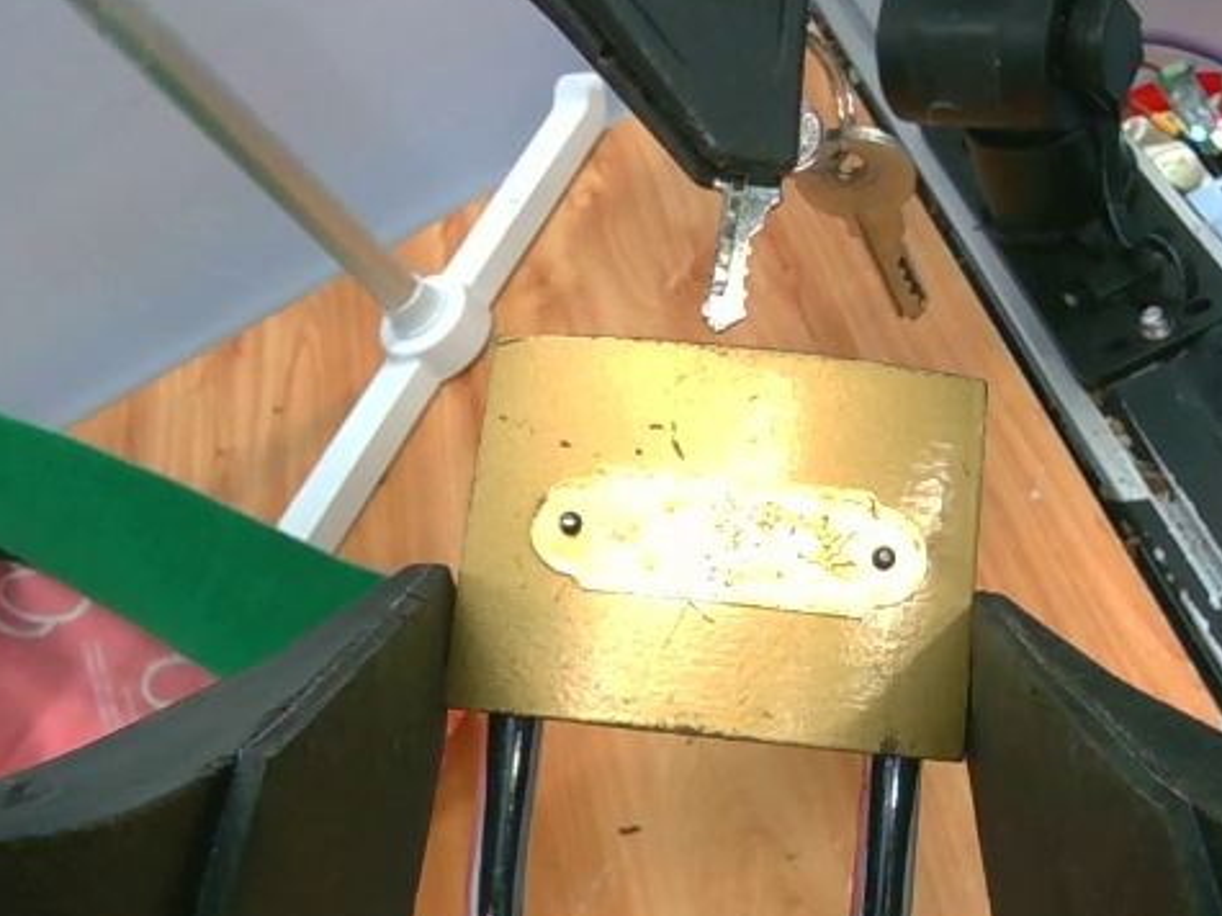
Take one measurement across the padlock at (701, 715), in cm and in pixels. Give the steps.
Actual size ≈ 6.3 cm
Endpoints: (449, 699), (963, 732)
Apparent size = √((963 − 449)² + (732 − 699)²) = 515 px
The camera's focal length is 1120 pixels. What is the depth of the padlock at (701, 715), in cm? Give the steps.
Depth = focal length × actual size ÷ apparent size = 1120 × 6.3 ÷ 515 = 13.7 cm
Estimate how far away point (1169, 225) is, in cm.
46.5
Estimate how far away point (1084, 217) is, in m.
0.468
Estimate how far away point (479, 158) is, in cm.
75.8
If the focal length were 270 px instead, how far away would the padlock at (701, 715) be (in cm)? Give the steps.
Depth = focal length × actual size ÷ apparent size = 270 × 6.3 ÷ 515 = 3.3 cm
